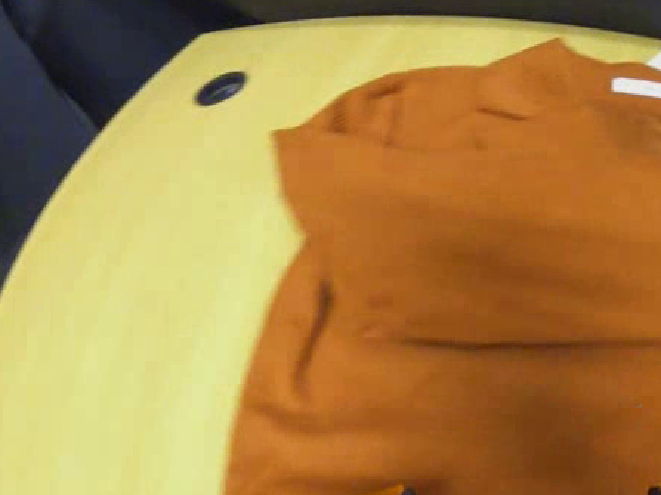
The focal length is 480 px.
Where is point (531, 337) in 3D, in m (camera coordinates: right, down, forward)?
(0.102, 0.053, 0.222)

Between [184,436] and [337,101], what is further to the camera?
[337,101]

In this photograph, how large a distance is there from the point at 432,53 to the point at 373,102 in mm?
84

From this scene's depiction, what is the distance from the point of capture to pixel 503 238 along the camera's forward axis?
261 millimetres

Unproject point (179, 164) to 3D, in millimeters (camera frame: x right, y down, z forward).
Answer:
(-143, -85, 412)

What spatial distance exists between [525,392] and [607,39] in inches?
14.47

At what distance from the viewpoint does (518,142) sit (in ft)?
0.966

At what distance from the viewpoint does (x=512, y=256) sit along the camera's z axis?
9.97 inches

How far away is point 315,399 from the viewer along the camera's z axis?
246mm

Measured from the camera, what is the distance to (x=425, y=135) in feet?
1.061

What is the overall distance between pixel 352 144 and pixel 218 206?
0.113m

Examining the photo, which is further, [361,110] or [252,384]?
[361,110]

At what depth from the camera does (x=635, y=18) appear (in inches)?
12.65

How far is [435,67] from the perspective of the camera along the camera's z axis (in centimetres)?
37.3

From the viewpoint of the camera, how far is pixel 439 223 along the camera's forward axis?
0.280 m

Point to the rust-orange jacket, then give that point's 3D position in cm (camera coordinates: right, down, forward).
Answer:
(577, 361), at (12.2, 6.5, 20.7)

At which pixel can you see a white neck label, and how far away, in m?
(648,87), 0.295 m

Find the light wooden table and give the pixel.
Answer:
(104, 361)

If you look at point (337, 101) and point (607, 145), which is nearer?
point (607, 145)

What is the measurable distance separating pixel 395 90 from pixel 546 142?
139 mm
